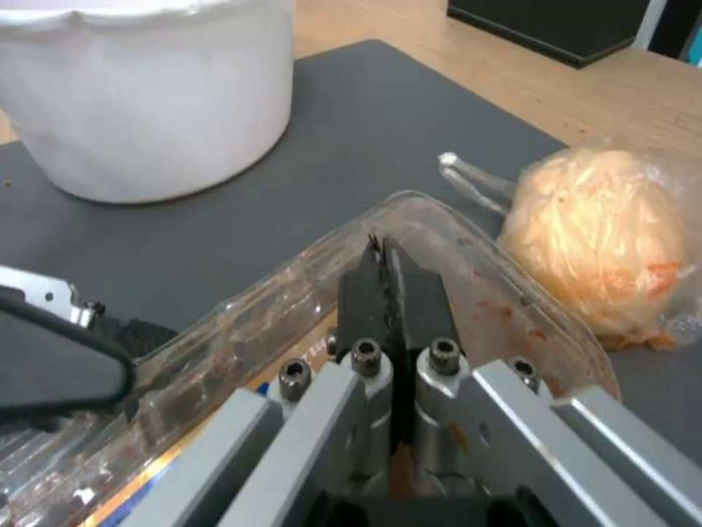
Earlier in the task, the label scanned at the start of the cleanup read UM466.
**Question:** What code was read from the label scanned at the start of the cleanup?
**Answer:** The scanned label read UM466.

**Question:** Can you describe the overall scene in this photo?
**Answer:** A robot gripper reaches over a table with a dark grey mat on a light wood surface. A clear plastic container with reddish-brown stains lies beneath the gripper, and a white tub-like container stands at the upper left. On the right is a knotted clear plastic bag with something pale orange inside.

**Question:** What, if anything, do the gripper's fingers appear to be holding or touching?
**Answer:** Nothing is clearly held, though the fingertips are over the clear plastic container and may be touching it.

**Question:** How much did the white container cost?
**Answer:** Can't tell from the photo.

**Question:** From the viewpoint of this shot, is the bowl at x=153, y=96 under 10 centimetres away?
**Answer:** no

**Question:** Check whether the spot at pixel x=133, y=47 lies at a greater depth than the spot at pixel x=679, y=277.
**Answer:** yes

